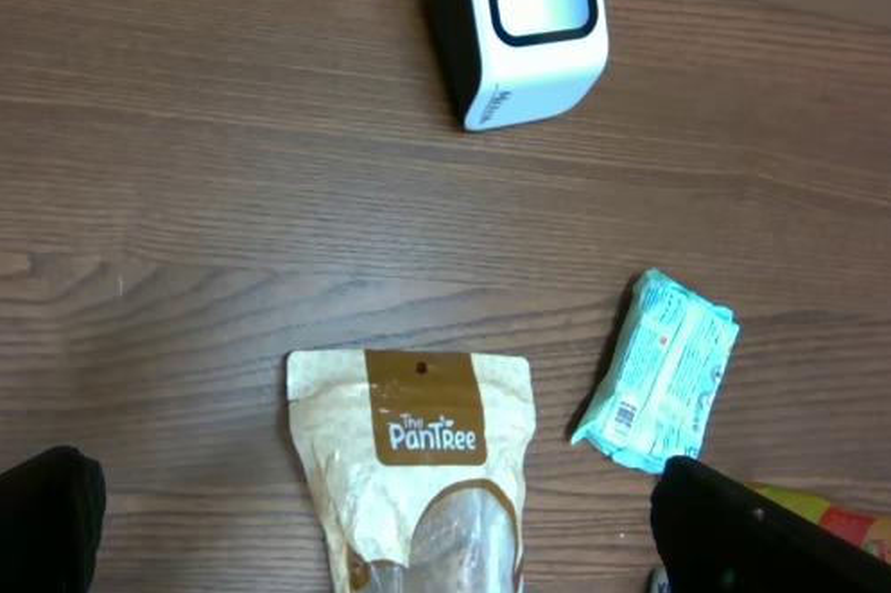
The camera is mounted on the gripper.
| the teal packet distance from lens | 0.359 metres |
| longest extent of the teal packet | 0.118 metres |
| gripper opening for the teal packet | 0.071 metres |
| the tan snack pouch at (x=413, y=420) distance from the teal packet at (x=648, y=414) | 0.155 metres |
